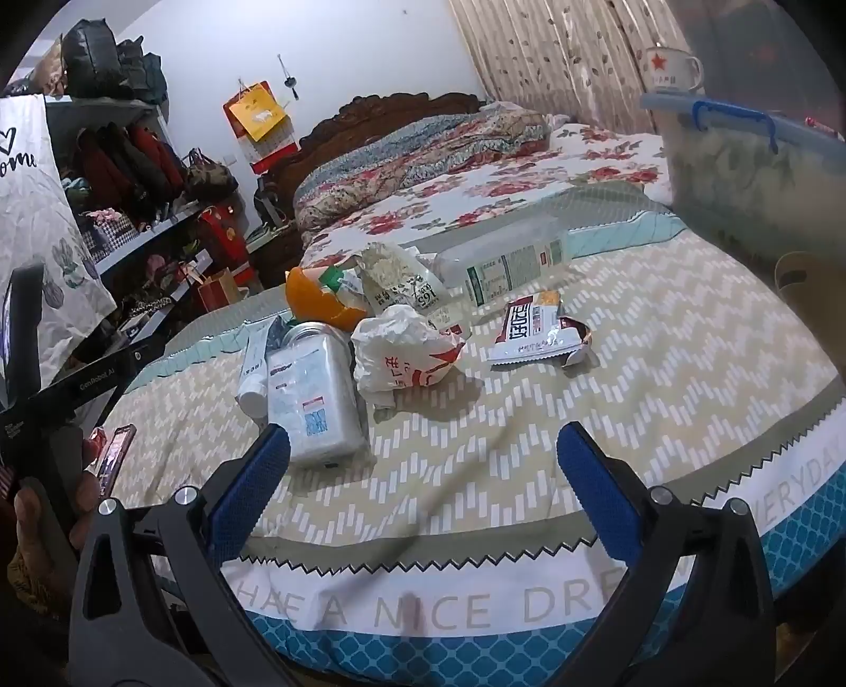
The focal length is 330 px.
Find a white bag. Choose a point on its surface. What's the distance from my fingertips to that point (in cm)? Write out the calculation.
Where the fingertips would meet: at (426, 429), depth ~ 12.9 cm
White bag: at (401, 351), depth ~ 22.0 cm
Ahead = object depth - fingertip depth = 22.0 - 12.9 = 9.1 cm
Right of the fingertips ~ -1.6 cm
Down from the fingertips ~ -2.8 cm
Straight-line distance = sqrt(ahead**2 + right**2 + down**2) = sqrt(9.1**2 + (-1.6)**2 + (-2.8)**2) = 9.7 cm
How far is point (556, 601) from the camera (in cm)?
10.8
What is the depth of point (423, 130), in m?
1.78
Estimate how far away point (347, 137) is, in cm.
192.7
